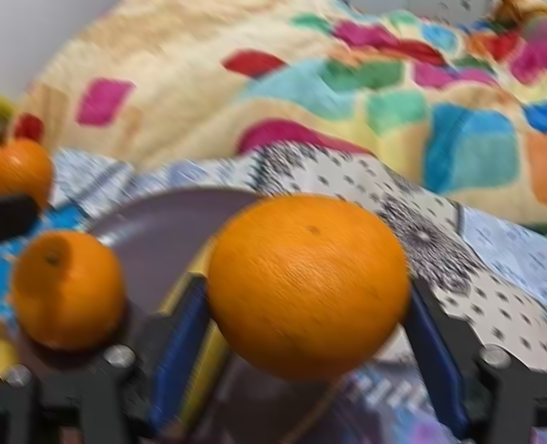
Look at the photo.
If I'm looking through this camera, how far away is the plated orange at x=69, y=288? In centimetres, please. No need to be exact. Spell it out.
Sixteen centimetres.
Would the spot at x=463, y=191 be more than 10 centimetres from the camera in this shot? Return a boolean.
True
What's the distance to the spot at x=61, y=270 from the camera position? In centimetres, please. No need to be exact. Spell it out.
Sixteen centimetres.
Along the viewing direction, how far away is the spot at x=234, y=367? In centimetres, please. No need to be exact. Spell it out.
Seventeen centimetres.
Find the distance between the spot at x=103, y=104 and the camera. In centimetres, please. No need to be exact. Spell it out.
Forty-eight centimetres.
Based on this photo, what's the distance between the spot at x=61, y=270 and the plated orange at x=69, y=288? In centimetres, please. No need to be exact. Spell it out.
One centimetre.
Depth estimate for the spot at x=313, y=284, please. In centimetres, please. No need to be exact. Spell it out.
Nine centimetres.
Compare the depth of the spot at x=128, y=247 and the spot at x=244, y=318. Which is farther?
The spot at x=128, y=247.
